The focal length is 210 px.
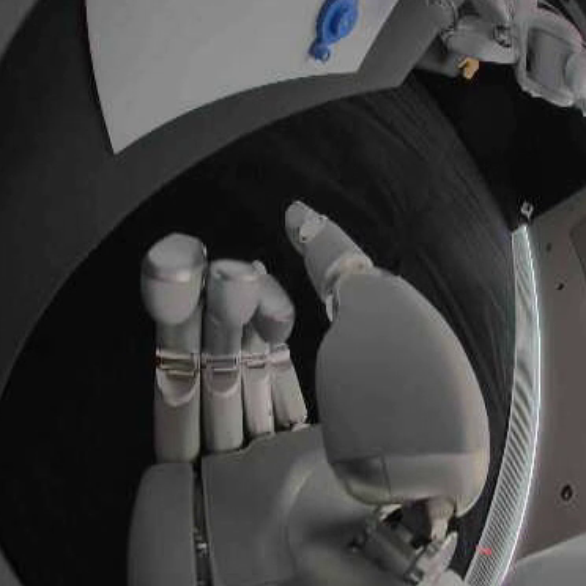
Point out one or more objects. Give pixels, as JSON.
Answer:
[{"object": "board", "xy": [205, 24]}, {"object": "blue disc", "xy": [334, 14]}]

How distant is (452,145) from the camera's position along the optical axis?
1509 mm

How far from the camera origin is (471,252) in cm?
119.1

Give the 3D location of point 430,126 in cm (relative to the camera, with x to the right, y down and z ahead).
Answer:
(117.6, -118.9, 140.5)

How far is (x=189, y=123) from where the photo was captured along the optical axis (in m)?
0.172

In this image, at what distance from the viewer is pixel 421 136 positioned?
1281 millimetres

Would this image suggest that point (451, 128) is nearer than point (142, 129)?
No

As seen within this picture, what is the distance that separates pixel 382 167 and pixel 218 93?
1.074 meters

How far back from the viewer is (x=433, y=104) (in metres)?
1.613

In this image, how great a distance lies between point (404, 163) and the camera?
109.1 centimetres

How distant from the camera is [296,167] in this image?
814 mm

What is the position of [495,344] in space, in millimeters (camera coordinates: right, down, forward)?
(1516, 293, 1122)

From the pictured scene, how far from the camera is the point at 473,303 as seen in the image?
3.536 feet

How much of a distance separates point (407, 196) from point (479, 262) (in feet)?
2.728

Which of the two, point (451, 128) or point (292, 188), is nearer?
point (292, 188)

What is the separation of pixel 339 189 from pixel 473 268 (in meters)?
1.123

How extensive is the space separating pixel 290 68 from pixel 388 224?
0.858 metres

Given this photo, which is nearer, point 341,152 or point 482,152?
point 341,152
